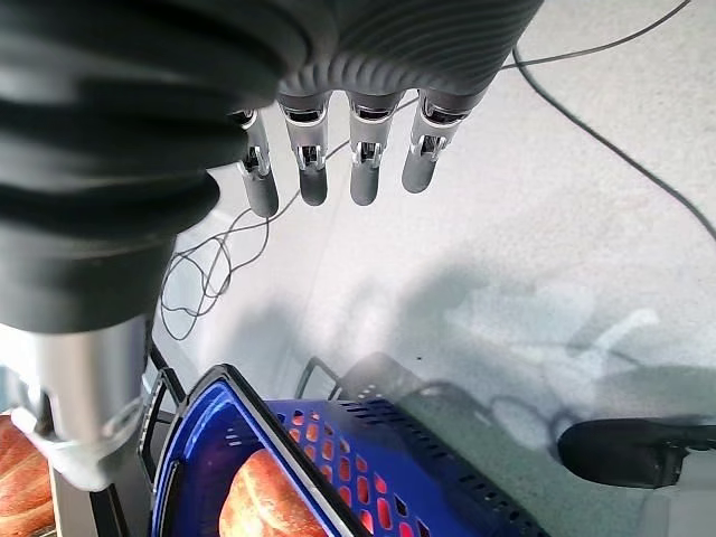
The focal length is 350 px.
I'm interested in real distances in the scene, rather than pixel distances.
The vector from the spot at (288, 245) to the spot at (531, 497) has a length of 77.4 centimeters.
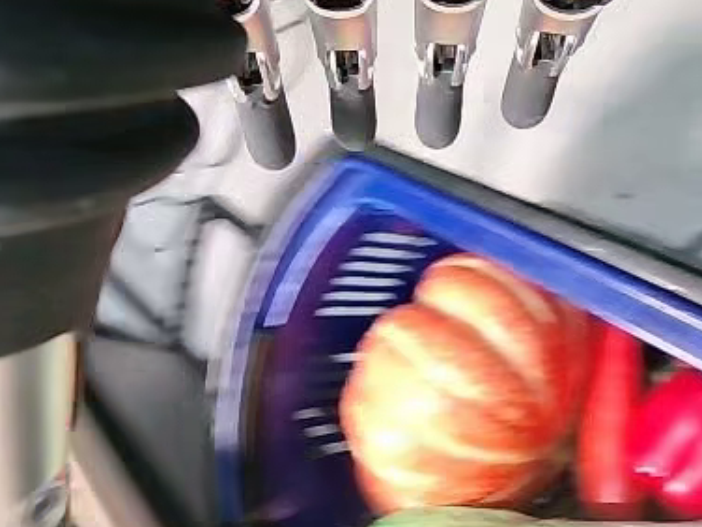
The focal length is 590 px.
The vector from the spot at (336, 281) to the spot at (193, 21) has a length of 41.0 centimeters.
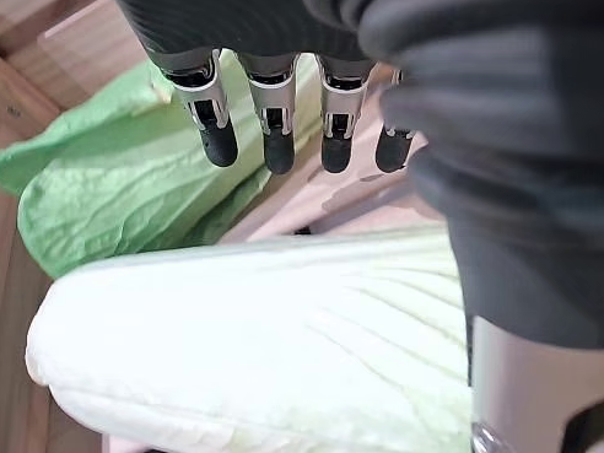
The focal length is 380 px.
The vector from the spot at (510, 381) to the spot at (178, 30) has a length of 9.8 centimeters.
